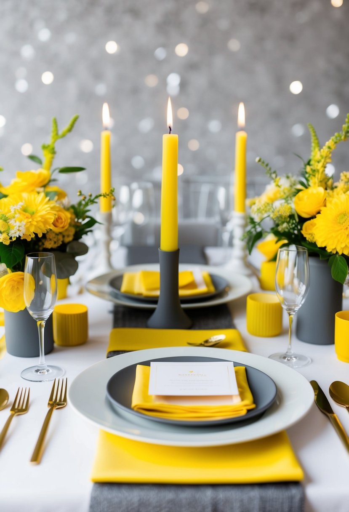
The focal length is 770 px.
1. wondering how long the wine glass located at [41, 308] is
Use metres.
0.178 meters.
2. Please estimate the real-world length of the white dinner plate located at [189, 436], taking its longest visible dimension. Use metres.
0.294 meters.
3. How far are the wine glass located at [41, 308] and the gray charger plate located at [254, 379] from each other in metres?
0.310 meters.
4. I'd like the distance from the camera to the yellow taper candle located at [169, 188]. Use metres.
1.252 meters.
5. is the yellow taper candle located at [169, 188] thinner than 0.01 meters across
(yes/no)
No.
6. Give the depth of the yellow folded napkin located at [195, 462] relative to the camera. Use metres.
0.866 meters.
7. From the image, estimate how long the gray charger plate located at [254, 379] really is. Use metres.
0.211 meters.
